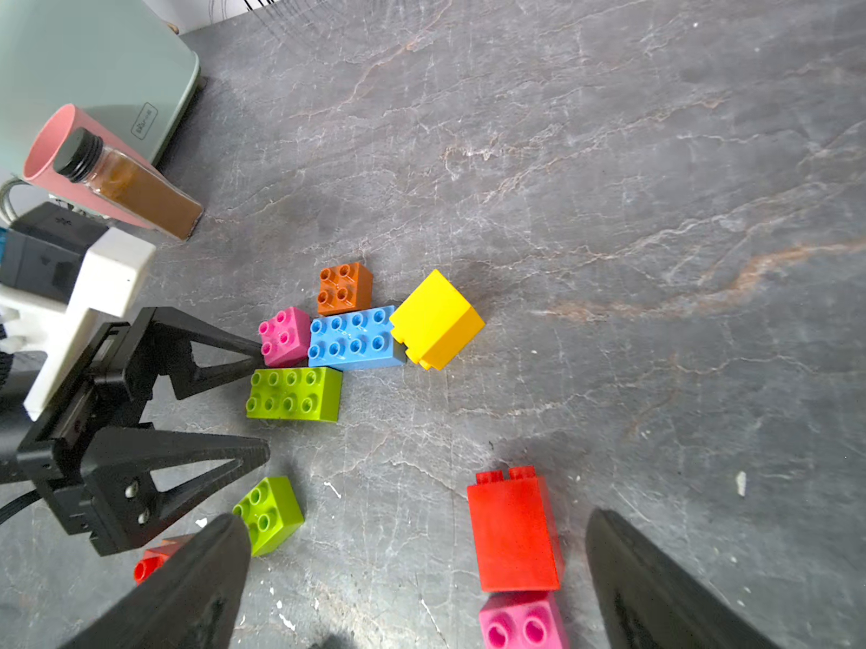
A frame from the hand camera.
i need the depth for the orange brick at column 346, row 282
Report lengths in centimeters. Roughly is fine.
25
Left or right: which way must the jaws travel to line up with the orange brick at column 346, row 282?
left
Which of the yellow brick at column 435, row 320 and the pink brick at column 284, row 332 is closer to the fingertips of the robot arm?
yellow brick
so is the longer blue brick at column 353, row 343 left of the tool tip or what
Yes or no?
yes
